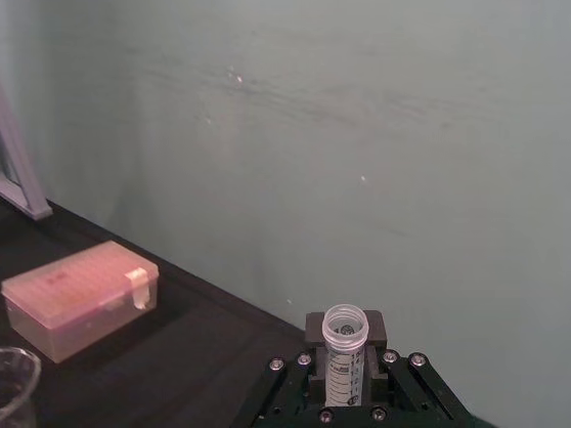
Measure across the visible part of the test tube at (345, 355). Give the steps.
Actual size ≈ 1.3 cm
Edges: (326, 355), (363, 355)
Size in pixels = 363 - 326 = 37 px
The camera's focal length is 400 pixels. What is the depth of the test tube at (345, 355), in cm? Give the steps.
Distance = focal length · actual size / size in pixels = 400 · 1.3 / 37 = 14.1 cm
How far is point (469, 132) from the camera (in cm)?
63.7
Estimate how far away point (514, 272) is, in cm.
66.5
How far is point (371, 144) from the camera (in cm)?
72.5
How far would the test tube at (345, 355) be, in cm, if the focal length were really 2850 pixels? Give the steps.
Distance = focal length · actual size / size in pixels = 2850 · 1.3 / 37 = 100.1 cm
